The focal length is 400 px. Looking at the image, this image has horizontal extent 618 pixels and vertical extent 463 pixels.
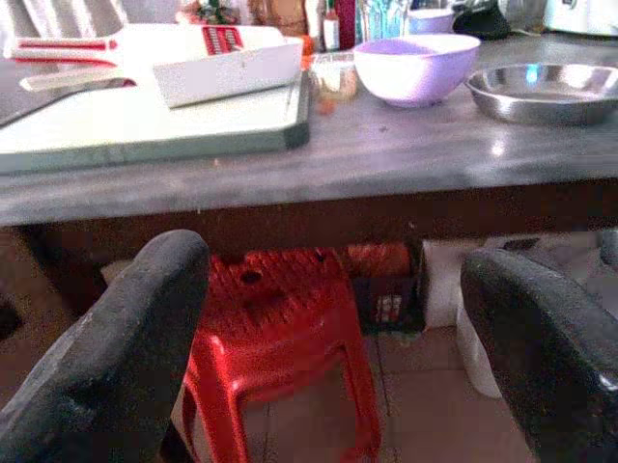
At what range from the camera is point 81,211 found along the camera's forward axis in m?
0.33

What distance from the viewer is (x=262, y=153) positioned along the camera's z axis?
0.37 m

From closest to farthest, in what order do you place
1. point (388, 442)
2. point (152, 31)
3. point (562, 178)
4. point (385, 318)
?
1. point (562, 178)
2. point (152, 31)
3. point (388, 442)
4. point (385, 318)

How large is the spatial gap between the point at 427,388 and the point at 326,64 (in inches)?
31.32

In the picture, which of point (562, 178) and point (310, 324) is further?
point (310, 324)

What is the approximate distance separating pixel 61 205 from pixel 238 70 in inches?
9.99

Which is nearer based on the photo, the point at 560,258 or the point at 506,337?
the point at 506,337

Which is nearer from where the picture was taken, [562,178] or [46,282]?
[562,178]

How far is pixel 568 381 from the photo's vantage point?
0.06 metres

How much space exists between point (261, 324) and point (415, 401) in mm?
553

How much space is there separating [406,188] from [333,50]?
0.59 meters

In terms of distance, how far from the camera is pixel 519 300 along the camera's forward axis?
0.250 ft

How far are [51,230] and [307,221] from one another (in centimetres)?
23.2

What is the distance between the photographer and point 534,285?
0.244 feet

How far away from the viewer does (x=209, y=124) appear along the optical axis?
1.332 feet

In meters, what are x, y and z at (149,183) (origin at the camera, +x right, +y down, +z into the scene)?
(-0.143, -0.043, 0.344)

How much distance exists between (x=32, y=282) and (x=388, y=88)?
17.41 inches

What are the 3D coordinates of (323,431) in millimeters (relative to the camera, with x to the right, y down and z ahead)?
(26, 447, 882)

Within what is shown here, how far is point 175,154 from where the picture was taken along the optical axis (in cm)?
37.4

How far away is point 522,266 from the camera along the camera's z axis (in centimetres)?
8.1

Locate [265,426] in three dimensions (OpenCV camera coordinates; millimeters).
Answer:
(-107, 449, 907)

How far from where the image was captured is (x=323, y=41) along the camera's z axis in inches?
31.31

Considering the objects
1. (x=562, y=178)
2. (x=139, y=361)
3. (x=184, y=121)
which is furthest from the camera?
(x=184, y=121)
